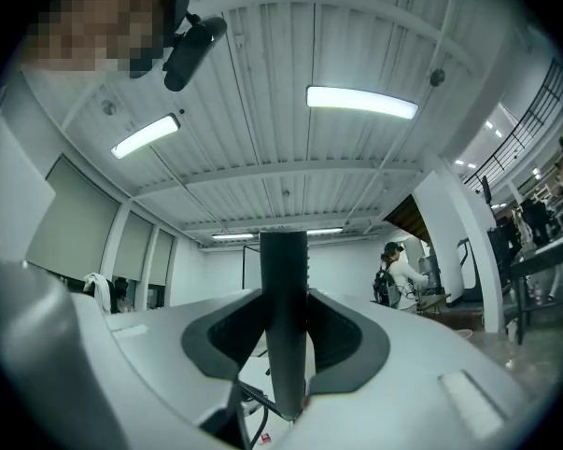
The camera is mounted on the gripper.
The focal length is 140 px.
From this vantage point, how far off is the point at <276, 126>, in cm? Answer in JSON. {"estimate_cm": 149}
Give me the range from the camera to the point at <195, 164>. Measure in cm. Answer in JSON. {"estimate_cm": 190}
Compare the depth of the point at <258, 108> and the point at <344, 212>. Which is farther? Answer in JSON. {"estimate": "point at <344, 212>"}
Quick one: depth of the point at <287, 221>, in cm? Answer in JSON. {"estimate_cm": 347}
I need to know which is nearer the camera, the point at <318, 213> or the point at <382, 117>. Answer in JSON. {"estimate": "point at <382, 117>"}
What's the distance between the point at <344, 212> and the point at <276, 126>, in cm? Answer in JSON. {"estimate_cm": 272}
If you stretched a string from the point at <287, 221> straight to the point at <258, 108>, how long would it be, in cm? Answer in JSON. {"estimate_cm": 252}
